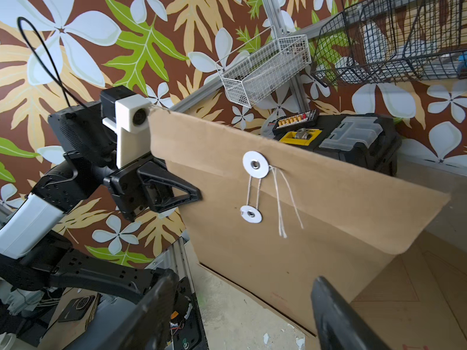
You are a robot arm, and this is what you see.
Tell me the sideways distance I'd have to cover to line up with the brown paper file bag at pixel 366,213. right: 8.2 cm
by how far is the brown paper file bag at pixel 366,213 above or below the gripper axis in the wrist cam image up: 0.8 cm
How far ahead of the fingertips, in the direction they point, is the brown paper file bag at pixel 366,213? 4.5 cm
